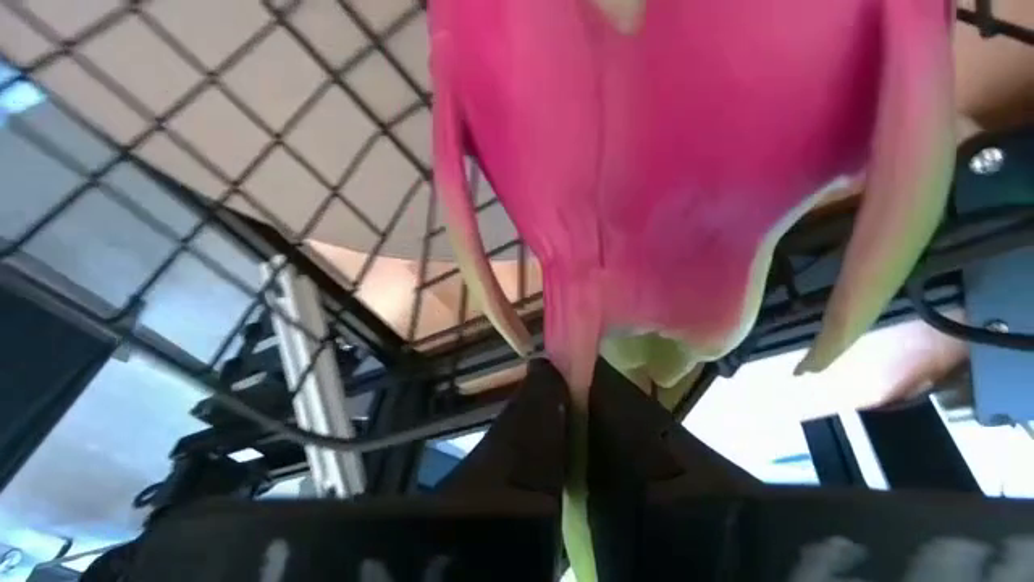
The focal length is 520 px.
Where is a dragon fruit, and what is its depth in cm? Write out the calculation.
Pixel: (663, 122)
Edge pixels: (443, 206), (942, 206)
Span in the image = 942 − 443 = 499 px
True span ≈ 7.8 cm
Distance = focal length × true span / span in the image = 520 × 7.8 / 499 = 8.1 cm
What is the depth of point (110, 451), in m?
2.474
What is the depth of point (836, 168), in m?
0.081
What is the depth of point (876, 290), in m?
0.081
